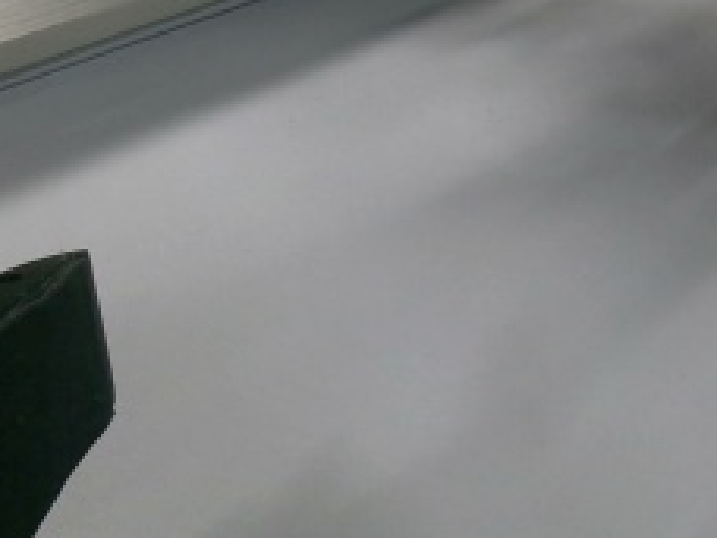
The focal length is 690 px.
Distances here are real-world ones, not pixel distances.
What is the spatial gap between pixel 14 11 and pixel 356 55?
108 millimetres

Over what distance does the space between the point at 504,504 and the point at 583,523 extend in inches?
0.64

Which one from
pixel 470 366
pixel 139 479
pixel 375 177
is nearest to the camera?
pixel 139 479

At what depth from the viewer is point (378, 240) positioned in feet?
0.600

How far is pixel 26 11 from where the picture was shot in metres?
0.213

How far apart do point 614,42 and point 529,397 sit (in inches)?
6.53

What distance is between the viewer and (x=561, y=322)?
0.555 feet

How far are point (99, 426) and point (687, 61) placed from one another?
0.817 feet

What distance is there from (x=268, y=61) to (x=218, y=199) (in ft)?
0.223

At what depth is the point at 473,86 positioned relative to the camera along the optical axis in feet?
0.765

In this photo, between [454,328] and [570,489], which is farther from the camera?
[454,328]

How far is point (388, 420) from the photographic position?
14.8 centimetres

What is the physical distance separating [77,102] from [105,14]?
0.030m

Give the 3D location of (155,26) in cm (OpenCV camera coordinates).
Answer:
(-6.8, -8.1, 23.3)

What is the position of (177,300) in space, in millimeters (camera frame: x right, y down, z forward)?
(-43, 8, 165)

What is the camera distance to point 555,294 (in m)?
0.175

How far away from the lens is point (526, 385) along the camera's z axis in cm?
15.6

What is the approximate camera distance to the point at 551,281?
0.583ft

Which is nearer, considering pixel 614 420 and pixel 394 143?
pixel 614 420

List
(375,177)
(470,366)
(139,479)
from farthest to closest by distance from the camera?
(375,177) > (470,366) > (139,479)

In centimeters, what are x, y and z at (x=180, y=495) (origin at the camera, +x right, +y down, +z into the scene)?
(-3.5, 4.5, 13.4)

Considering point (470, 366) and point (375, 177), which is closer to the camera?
point (470, 366)

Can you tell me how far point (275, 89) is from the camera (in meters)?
0.223
